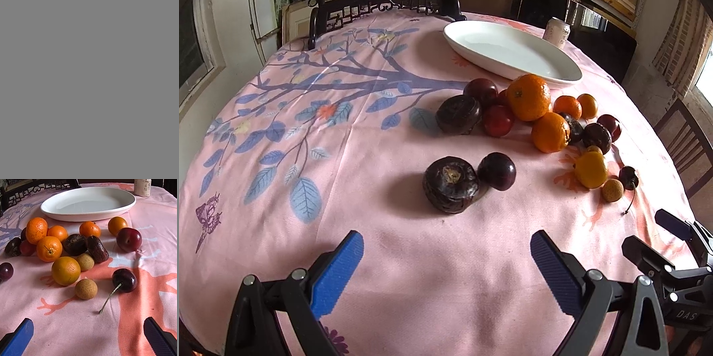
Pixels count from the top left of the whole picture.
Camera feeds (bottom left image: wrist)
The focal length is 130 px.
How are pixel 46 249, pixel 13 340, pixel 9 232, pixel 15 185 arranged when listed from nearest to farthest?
pixel 13 340 → pixel 46 249 → pixel 9 232 → pixel 15 185

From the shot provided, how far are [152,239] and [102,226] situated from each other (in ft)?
0.342

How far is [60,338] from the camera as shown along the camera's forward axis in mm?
124

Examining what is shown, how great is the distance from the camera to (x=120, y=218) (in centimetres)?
22.4

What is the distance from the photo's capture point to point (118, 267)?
18.7 cm

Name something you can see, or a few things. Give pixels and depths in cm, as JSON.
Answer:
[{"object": "drink can", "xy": [142, 184], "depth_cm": 38.9}, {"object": "white oval plate", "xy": [88, 204], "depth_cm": 36.1}, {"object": "stemmed cherry", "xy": [123, 280], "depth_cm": 14.4}]

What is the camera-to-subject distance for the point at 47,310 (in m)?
0.148

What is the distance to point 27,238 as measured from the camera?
0.641ft

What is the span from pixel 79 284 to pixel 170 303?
0.113 meters

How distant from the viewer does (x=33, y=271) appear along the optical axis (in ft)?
0.648

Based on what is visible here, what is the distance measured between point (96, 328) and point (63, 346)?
0.130 ft

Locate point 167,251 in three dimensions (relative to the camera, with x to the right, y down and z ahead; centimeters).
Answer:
(13.6, -3.0, 19.9)

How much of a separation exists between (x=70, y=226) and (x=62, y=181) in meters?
0.407

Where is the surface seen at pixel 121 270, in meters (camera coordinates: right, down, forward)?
(0.038, 0.004, 0.151)

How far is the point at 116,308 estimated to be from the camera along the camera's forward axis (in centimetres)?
14.0

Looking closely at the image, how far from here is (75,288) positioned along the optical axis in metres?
0.167

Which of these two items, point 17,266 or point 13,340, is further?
point 17,266

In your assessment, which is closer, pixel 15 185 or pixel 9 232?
pixel 9 232
